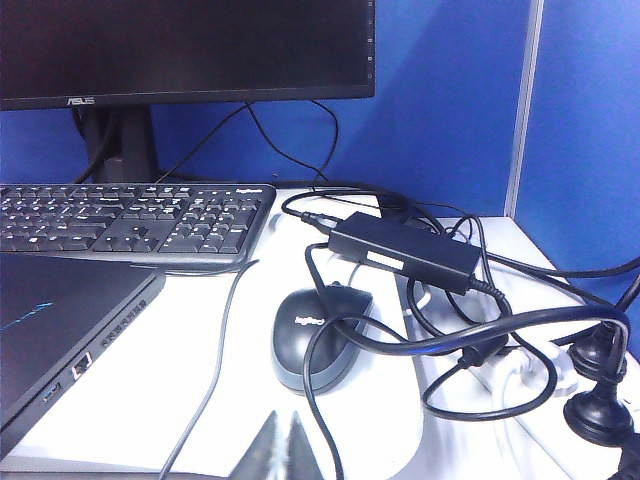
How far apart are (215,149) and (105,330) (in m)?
0.397

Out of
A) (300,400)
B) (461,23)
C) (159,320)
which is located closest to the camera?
(300,400)

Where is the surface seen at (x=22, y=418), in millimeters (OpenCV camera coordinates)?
(-164, 97, 245)

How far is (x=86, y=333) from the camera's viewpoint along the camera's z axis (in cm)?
30.7

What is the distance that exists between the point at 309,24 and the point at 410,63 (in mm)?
209

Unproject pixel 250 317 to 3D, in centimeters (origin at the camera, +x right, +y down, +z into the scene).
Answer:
(-5.8, 6.0, 34.8)

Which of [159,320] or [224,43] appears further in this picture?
[224,43]

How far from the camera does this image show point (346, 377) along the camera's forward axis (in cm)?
28.2

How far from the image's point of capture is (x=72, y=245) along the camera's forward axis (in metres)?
0.436

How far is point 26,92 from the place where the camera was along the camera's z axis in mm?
490

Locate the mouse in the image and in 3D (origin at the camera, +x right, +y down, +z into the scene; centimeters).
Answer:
(292,342), at (-2.0, 6.3, 27.4)

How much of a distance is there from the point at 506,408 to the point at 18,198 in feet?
1.727

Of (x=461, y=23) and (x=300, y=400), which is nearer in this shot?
(x=300, y=400)

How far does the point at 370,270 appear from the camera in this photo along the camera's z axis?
0.412m

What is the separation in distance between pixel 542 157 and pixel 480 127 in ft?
0.341

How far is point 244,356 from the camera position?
30.6 centimetres

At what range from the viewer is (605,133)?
1.384 feet

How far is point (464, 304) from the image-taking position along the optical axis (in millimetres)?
453

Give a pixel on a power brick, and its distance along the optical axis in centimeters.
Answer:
(404, 250), 40.5 centimeters
